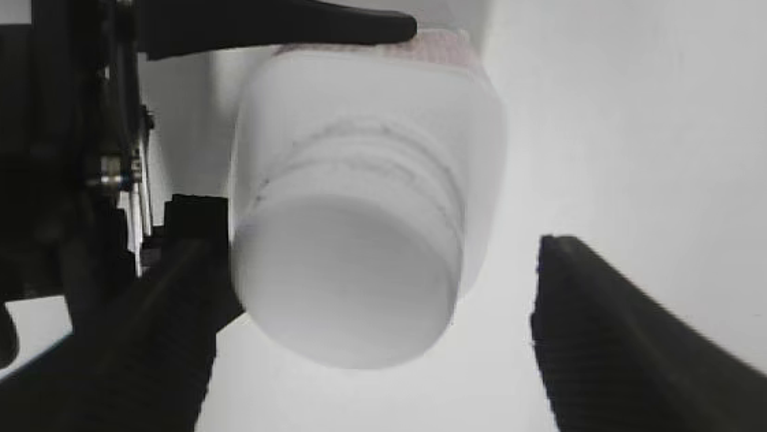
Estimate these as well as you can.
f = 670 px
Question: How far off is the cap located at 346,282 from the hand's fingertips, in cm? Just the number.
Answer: 0.9

